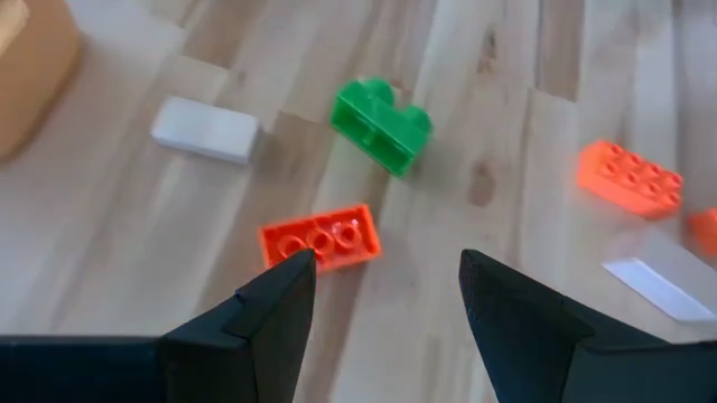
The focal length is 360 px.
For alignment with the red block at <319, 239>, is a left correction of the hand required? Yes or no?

yes

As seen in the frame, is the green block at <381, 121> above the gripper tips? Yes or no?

yes

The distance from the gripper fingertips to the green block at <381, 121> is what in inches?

approx. 5.4 inches

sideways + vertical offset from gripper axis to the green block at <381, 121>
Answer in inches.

0.1 inches to the right / 1.1 inches up

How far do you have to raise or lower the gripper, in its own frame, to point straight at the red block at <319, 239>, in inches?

1.4 inches down

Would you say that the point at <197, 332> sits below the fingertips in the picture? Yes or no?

yes

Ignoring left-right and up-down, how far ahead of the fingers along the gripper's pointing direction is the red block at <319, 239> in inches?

approx. 3.7 inches

